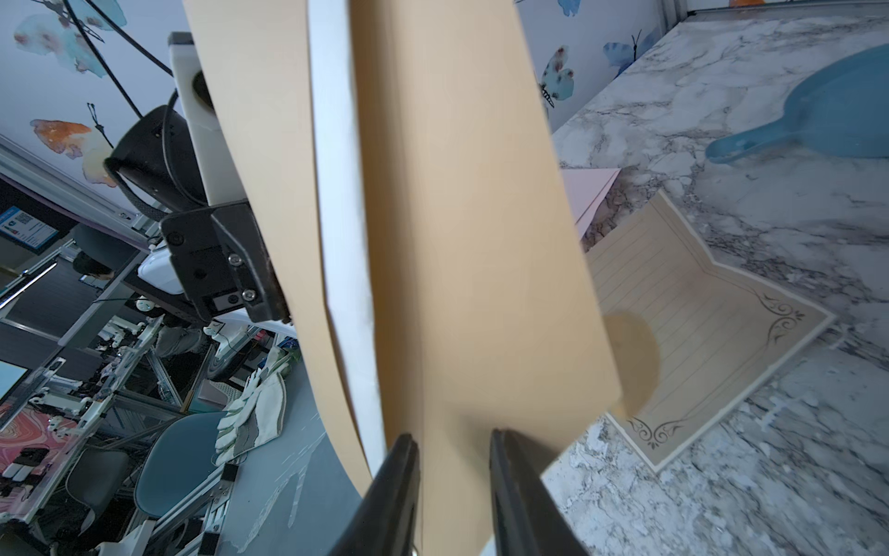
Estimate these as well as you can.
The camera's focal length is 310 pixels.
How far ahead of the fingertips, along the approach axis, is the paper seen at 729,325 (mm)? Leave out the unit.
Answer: 177
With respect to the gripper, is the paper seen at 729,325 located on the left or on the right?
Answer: right
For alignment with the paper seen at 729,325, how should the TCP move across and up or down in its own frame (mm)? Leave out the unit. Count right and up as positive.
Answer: 259, -78
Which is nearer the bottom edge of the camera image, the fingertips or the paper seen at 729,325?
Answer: the fingertips
